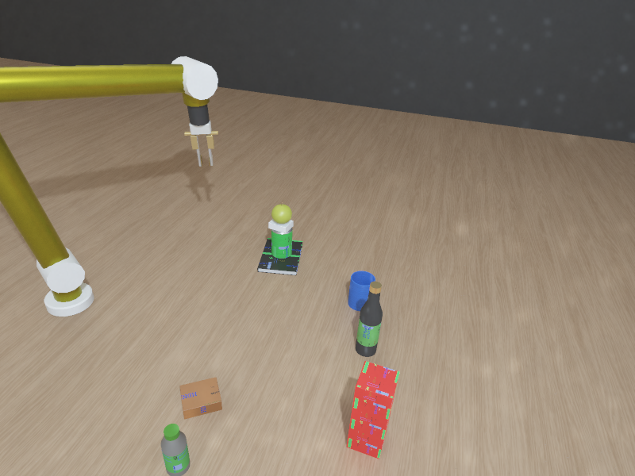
How far is the bottle located at (175, 451) from where the picture was taken?
[A] 89 cm
[B] 314 cm
[C] 167 cm
[D] 588 cm
Answer: A
Of the book located at (280, 264) and the box located at (371, 408), which lies nearer to the camera?
[A] the box
[B] the book
Answer: A
Is the point at (295, 256) more distant from the camera than 200 cm?
[A] Yes
[B] No
Answer: B
How far is the point at (375, 320) from where the picture was taken?
[A] 32 cm
[B] 118 cm
[C] 61 cm
Answer: B
Please report the distance between the lens and the point at (217, 407).
[A] 107 cm
[B] 19 cm
[C] 33 cm
[D] 60 cm
Answer: A
Work out whether the point at (51, 199) or the point at (55, 310) is the more distant one.
[A] the point at (51, 199)
[B] the point at (55, 310)
Answer: A
Can you tell how far the point at (590, 440) is from the camera?
[A] 19 cm
[B] 34 cm
[C] 60 cm
[D] 107 cm
Answer: D
